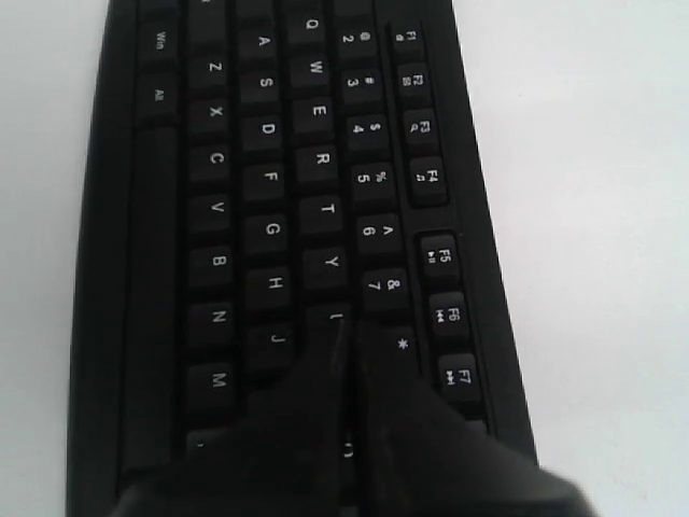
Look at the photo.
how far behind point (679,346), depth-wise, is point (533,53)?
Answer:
Roughly 3.8 centimeters
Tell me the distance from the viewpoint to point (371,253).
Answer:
Roughly 17.3 centimeters
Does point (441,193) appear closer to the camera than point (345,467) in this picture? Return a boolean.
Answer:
False
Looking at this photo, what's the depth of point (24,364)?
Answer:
Roughly 18.7 centimeters
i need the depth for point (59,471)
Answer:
Roughly 17.6 centimeters
